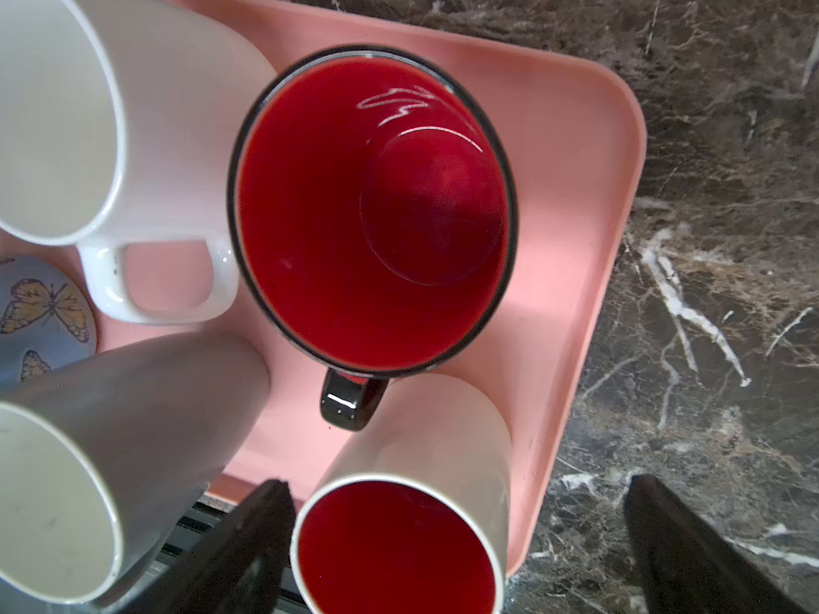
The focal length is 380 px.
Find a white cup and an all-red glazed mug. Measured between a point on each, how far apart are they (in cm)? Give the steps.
White cup: pixel (75, 464), depth: about 13.6 cm
All-red glazed mug: pixel (375, 196), depth: about 18.6 cm
Difference in the image plane: about 13.8 cm
Depth difference = 18.6 - 13.6 = 5.0 cm
Total distance = sqrt(difference in the image plane^2 + depth difference^2) = sqrt(13.8^2 + 5.0^2) = 14.7 cm
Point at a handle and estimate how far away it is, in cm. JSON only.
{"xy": [102, 256], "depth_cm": 14.1}
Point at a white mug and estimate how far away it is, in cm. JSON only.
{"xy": [136, 66], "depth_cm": 11.7}
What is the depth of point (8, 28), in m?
0.13
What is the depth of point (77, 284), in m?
0.24
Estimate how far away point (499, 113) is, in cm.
17.5
